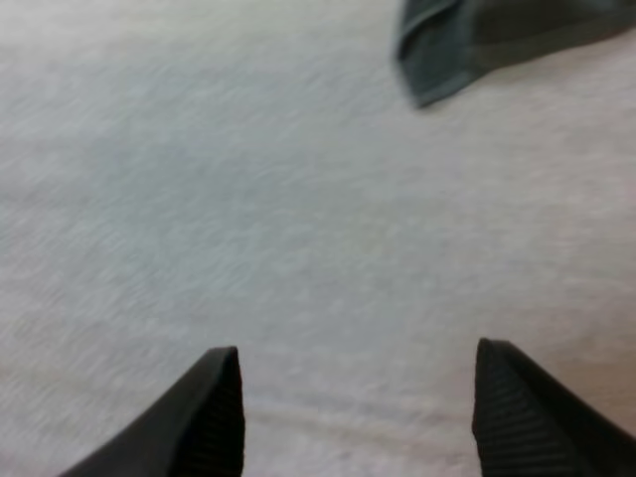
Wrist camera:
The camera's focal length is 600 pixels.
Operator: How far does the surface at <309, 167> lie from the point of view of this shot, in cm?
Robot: I'd estimate 47.3 centimetres.
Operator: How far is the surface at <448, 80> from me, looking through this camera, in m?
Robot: Somewhere near 0.456 metres.
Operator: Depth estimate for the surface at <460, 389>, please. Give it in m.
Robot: The depth is 0.402 metres.
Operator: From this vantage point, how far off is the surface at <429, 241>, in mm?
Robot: Around 435 millimetres.
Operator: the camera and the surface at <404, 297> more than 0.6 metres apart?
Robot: no
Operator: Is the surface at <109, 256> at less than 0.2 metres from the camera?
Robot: no
